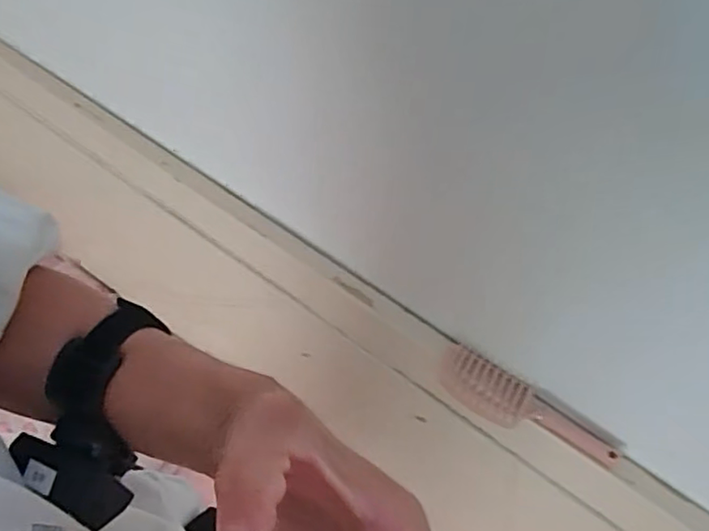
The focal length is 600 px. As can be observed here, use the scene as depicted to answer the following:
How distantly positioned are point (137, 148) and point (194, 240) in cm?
18.2

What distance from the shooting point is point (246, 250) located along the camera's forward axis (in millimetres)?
959

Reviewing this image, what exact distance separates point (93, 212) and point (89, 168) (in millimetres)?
80

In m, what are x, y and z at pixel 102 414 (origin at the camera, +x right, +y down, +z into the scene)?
(-0.124, 0.073, 0.291)

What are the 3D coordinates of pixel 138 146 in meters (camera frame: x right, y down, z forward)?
(-0.366, -0.202, 1.008)

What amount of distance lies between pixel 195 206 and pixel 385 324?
1.218ft

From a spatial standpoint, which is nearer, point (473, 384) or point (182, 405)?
point (182, 405)

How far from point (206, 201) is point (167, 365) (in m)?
0.71

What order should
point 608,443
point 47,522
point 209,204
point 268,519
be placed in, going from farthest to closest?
point 209,204 → point 608,443 → point 47,522 → point 268,519

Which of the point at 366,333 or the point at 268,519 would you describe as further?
the point at 366,333

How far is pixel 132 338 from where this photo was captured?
1.003 feet

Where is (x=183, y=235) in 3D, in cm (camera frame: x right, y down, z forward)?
(-29.3, -5.1, 101.7)

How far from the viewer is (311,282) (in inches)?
35.82

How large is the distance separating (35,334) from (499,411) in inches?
25.04

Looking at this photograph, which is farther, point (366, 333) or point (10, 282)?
point (366, 333)

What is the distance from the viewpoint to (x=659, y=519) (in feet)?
2.50

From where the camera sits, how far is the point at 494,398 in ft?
2.69

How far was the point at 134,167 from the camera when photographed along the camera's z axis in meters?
1.02

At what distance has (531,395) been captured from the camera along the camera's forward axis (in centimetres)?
82.6

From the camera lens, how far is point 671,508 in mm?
770

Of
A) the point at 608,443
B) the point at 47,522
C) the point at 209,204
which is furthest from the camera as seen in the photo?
the point at 209,204

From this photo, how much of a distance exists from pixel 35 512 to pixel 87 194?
0.93 m

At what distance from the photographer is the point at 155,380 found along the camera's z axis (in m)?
0.29
